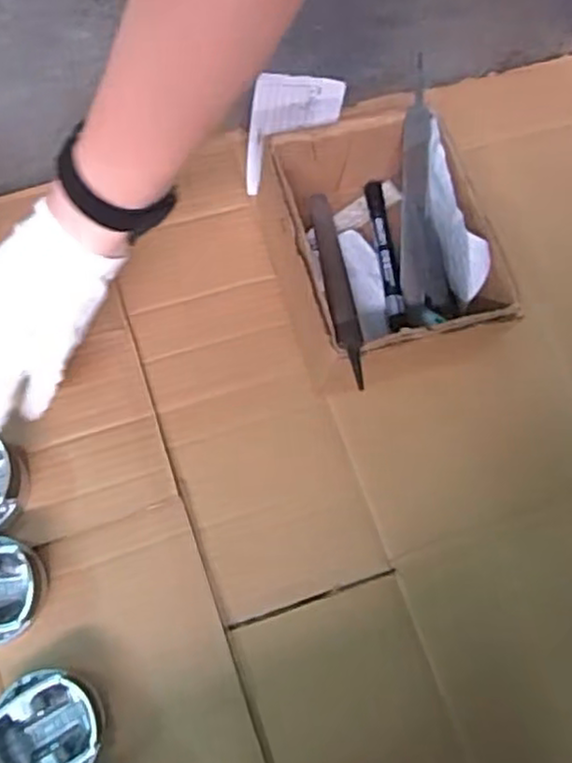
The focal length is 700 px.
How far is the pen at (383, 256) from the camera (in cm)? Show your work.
Opposite edges: (372, 181), (399, 330)
True size across the view ≈ 13.1 cm
Apparent size = √((399 − 372)² + (330 − 181)²) = 151 px
Depth = focal length × true size ÷ apparent size = 700 × 13.1 ÷ 151 = 60.7 cm
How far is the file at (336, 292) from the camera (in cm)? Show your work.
Opposite edges: (314, 195), (361, 391)
True size across the view ≈ 16.0 cm
Apparent size = √((361 − 314)² + (391 − 195)²) = 202 px
Depth = focal length × true size ÷ apparent size = 700 × 16.0 ÷ 202 = 55.4 cm
